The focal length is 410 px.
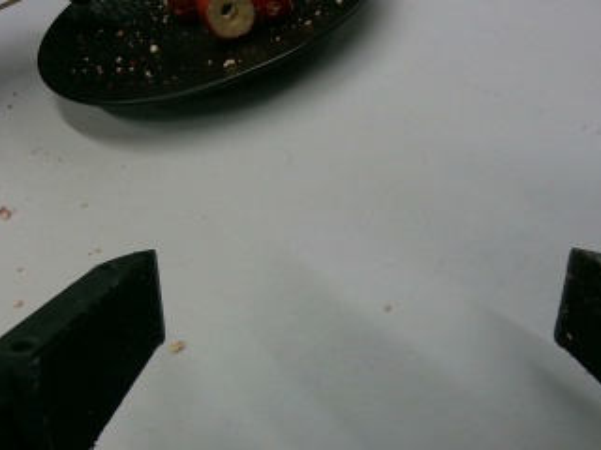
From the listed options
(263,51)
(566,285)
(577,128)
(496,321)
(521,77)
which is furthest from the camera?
(263,51)

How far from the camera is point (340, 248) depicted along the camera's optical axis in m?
0.142

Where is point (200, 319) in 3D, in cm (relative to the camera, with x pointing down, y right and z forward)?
(3.2, -3.4, 13.9)

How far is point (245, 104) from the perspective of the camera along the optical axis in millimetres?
204

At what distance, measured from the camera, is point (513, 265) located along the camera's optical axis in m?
0.123

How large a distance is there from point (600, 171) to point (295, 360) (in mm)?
121

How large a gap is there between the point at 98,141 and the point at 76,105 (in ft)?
0.149

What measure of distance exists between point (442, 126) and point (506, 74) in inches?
1.68

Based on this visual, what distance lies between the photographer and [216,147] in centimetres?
19.0

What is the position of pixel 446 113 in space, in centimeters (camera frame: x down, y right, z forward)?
(-4.7, 6.1, 16.8)

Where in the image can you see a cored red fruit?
[231,12]

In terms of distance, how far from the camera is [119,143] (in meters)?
0.210

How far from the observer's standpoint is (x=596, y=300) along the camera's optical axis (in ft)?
0.241

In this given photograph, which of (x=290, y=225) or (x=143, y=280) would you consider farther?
(x=290, y=225)

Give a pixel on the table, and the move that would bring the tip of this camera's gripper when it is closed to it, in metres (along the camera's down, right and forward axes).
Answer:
(447, 169), offset (-0.027, 0.041, 0.039)

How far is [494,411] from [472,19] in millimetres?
187

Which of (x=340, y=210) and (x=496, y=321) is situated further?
(x=340, y=210)

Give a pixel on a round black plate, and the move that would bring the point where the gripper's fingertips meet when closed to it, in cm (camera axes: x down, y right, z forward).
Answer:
(100, 72), offset (-8.9, -12.2, 11.3)

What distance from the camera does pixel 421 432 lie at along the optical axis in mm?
103

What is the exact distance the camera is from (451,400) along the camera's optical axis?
0.106 meters
